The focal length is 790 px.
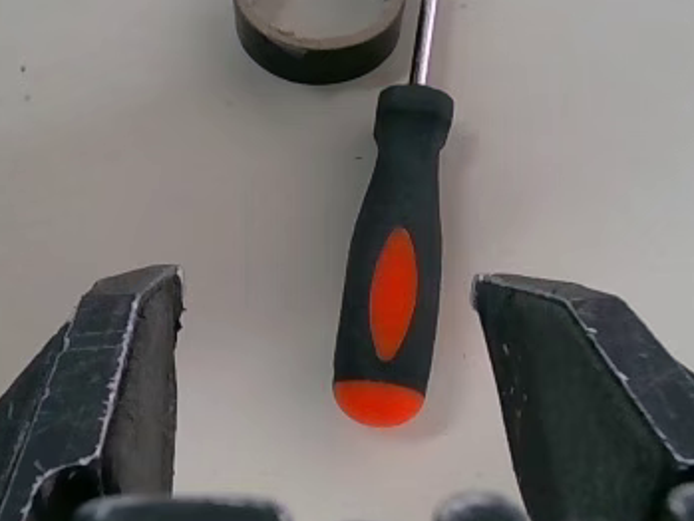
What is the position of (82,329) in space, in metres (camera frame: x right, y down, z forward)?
(-0.026, 0.007, 0.075)

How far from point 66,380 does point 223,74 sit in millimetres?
184

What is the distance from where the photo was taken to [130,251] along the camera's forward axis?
0.218m

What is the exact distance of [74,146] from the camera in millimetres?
228

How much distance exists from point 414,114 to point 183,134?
67 mm

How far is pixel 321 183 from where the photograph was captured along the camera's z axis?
22.8cm

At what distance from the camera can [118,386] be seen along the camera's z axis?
0.068 metres

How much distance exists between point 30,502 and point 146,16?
21.3 centimetres

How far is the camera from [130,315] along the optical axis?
3.07 inches

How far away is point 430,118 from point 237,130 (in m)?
0.056

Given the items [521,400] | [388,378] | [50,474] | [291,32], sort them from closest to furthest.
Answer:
[50,474]
[521,400]
[388,378]
[291,32]

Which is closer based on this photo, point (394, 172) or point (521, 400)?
point (521, 400)

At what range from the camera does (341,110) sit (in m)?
0.237

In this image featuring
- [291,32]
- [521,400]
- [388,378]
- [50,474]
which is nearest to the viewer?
[50,474]

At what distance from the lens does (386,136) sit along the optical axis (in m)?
0.221

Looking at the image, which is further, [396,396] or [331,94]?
[331,94]

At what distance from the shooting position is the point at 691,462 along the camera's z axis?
65 millimetres

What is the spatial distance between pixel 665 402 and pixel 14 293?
18.5 cm

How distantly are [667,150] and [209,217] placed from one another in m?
0.134

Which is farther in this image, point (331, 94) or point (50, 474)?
point (331, 94)

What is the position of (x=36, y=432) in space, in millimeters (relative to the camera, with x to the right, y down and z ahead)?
(-25, 14, 63)

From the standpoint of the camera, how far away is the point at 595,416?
0.246 feet

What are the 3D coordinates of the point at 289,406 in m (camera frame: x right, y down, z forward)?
(-0.015, 0.038, 0.204)
